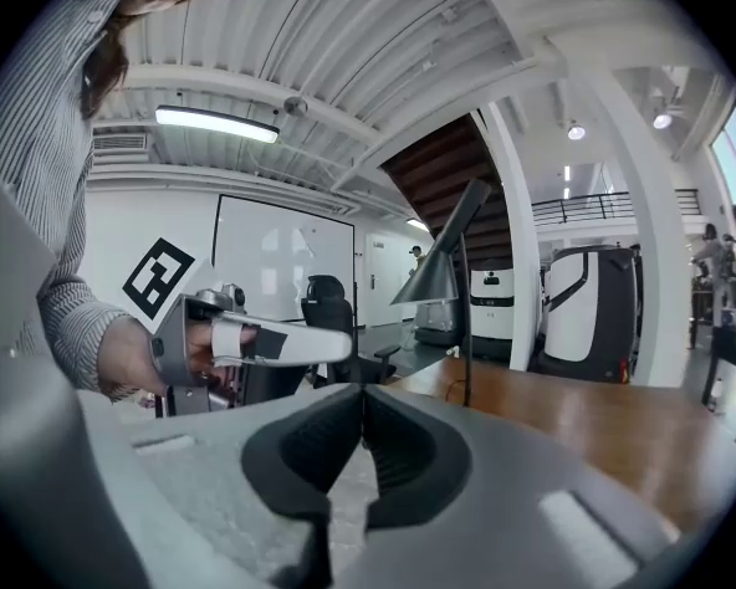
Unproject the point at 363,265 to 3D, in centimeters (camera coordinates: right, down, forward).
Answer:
(-9.0, -61.4, 389.0)

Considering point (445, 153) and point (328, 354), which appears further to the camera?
point (445, 153)

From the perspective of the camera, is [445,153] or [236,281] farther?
[445,153]

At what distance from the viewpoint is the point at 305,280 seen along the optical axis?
4.834 ft

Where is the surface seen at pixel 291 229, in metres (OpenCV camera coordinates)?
(-0.604, -0.517, 1.372)

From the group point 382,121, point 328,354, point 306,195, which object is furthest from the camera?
point 306,195

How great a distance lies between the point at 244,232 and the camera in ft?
3.733

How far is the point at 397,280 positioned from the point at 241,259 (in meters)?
3.710

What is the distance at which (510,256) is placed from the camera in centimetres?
247.6

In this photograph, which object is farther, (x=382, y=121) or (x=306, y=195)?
(x=306, y=195)

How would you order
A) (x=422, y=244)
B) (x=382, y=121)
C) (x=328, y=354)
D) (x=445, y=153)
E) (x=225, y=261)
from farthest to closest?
(x=422, y=244) > (x=445, y=153) > (x=382, y=121) > (x=225, y=261) > (x=328, y=354)

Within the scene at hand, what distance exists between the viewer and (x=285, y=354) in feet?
0.425

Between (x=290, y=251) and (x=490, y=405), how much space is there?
1.490 meters

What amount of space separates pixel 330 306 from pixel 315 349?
996 mm

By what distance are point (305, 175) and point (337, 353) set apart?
326.1 centimetres

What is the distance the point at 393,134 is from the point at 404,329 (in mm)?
3234

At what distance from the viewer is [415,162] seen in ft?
6.695

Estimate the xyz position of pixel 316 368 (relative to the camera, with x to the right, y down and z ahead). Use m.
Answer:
(-0.360, 0.519, 1.236)

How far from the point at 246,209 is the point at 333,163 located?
1.625m

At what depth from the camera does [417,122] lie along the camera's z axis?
4.507 ft

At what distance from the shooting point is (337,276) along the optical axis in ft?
5.570

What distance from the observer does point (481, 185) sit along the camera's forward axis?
0.294 m

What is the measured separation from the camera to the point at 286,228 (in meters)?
1.343
